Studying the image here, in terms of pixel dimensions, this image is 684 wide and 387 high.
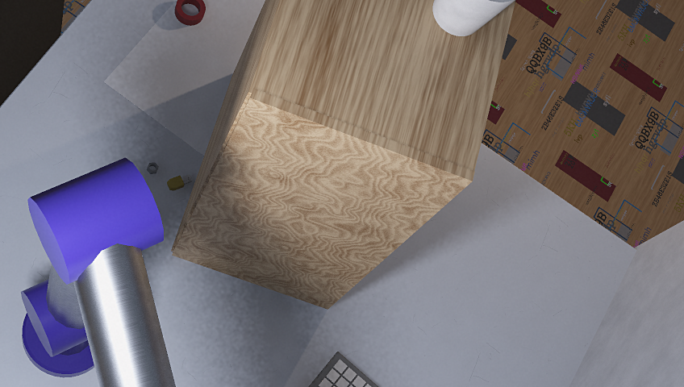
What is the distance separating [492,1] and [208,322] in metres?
0.763

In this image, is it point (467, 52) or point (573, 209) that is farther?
point (573, 209)

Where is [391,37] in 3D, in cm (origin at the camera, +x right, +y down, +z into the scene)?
(5.6, -17.5, 128.4)

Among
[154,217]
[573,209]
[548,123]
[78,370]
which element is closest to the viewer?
[154,217]

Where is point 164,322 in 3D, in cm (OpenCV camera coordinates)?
(-26.7, 19.4, 172.9)

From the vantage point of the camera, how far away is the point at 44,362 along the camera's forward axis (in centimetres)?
162.7

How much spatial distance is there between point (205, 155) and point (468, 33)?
620mm

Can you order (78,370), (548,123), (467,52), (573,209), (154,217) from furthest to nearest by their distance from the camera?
1. (548,123)
2. (573,209)
3. (78,370)
4. (467,52)
5. (154,217)

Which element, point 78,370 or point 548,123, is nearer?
point 78,370

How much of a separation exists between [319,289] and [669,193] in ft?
4.852

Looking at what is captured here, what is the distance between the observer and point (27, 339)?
1.632m

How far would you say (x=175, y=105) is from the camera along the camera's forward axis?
72.73 inches

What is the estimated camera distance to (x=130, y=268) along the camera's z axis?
114.3 cm

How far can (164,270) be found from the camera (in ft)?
5.755

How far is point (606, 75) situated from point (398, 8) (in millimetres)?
1795

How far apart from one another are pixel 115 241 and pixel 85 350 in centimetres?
56.1

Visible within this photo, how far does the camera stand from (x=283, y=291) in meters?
1.781

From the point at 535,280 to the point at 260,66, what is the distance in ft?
2.809

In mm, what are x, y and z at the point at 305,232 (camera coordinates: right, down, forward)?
(-49, 52, 1527)

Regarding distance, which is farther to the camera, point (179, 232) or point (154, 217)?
point (179, 232)

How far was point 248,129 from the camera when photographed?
1283 mm

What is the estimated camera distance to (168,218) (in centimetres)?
178.2

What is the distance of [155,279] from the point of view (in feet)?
5.728
